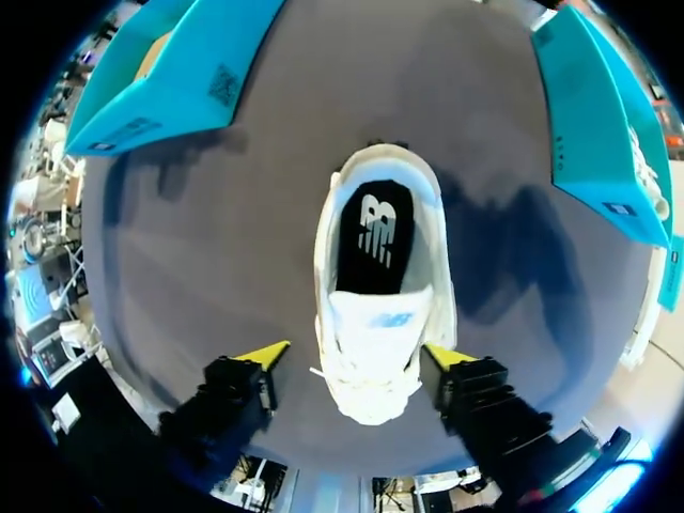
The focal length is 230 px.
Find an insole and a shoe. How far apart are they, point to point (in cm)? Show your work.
Insole: pixel (376, 223), depth: about 18.0 cm
Shoe: pixel (386, 304), depth: about 12.6 cm
Offset across the image: about 5.5 cm
Depth offset = 18.0 - 12.6 = 5.4 cm
Straight-line distance = sqrt(offset across the image^2 + depth offset^2) = sqrt(5.5^2 + 5.4^2) = 7.7 cm
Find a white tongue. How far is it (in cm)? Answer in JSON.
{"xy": [378, 328], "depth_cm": 13.4}
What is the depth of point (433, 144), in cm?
20.0
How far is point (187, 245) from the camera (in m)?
0.234
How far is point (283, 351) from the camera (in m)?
0.099
